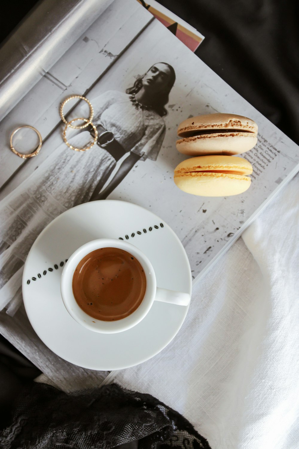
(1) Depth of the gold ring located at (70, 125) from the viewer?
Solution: Around 0.320 m
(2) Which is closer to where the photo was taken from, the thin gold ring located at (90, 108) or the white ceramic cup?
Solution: The white ceramic cup
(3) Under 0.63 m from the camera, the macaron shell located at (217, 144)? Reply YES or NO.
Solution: YES
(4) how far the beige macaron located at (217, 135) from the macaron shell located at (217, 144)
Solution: Around 0.005 m
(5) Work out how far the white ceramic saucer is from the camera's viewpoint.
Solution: Around 0.300 m
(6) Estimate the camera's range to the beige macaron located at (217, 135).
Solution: Around 0.291 m
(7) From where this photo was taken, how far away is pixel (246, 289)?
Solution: Around 0.344 m
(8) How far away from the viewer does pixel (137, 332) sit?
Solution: Around 0.303 m
